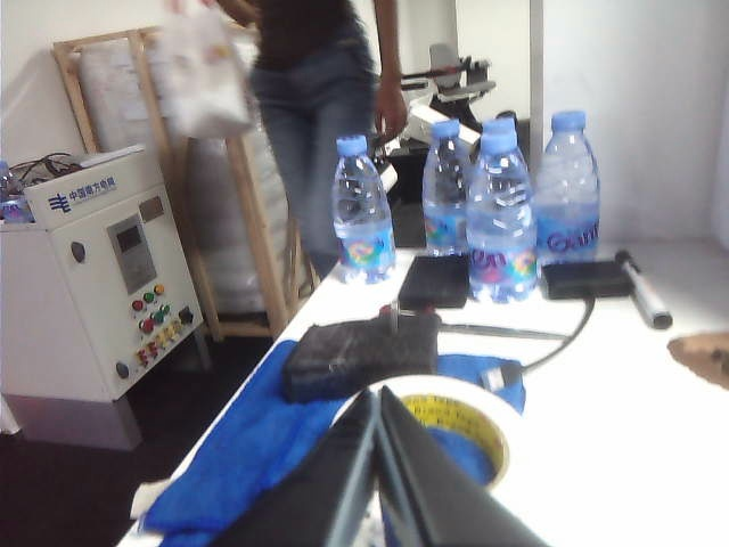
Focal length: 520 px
The depth of the tape roll at pixel <450, 424> is 0.326 meters.
The difference in camera distance, point <359, 286> minus the blue cloth at pixel <263, 446>, is 0.244 meters.
Point <166, 522> and point <6, 276> differ in depth, and the closer of them is point <166, 522>.
Of point <311, 17> and point <24, 22>, the shallower in depth is point <311, 17>.
The direct distance between the blue cloth at pixel <263, 446> and the tape roll at pixel <450, 424> works out to 0.124 meters.
Relative to the camera, point <95, 487> sits at a depth of 1.439 meters.
Seen from the camera, point <1, 194> lies at a depth of 1.368 meters.
